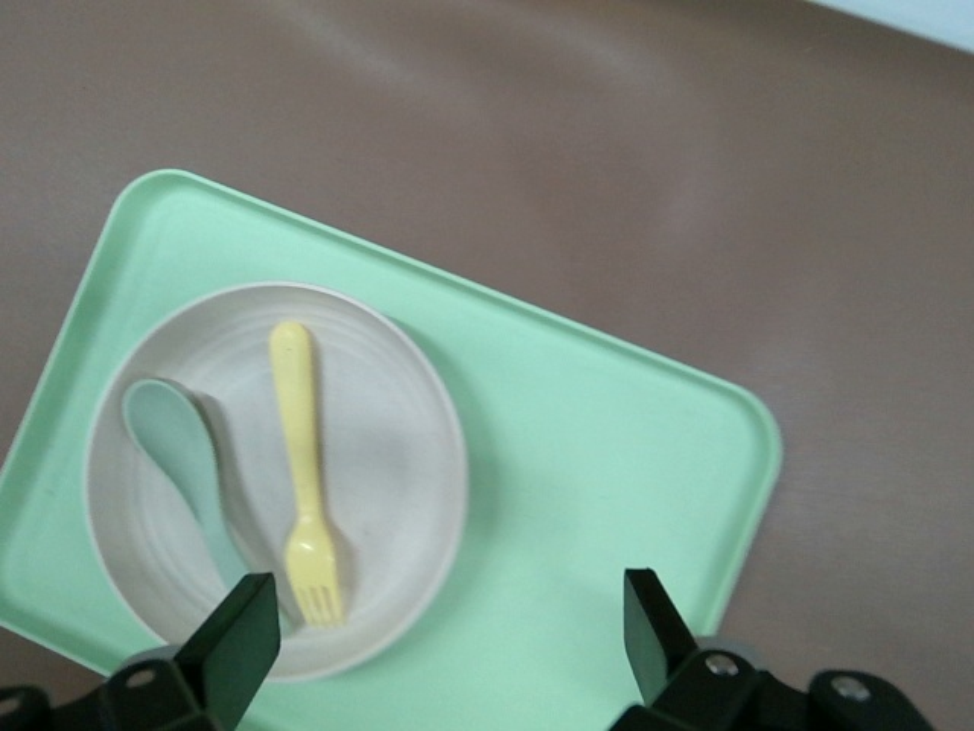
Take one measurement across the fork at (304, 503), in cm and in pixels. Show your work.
Physical size: about 15.8 cm
Edges: (283, 321), (318, 624)
Size in pixels = sqrt((318 - 283)^2 + (624 - 321)^2) = 305 px
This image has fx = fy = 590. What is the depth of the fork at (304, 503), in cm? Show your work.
Depth = focal length * physical size / size in pixels = 590 * 15.8 / 305 = 30.6 cm
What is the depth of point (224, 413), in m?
0.317
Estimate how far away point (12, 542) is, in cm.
32.5
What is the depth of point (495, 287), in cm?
31.6
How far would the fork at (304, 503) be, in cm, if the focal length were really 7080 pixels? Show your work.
Depth = focal length * physical size / size in pixels = 7080 * 15.8 / 305 = 366.8 cm
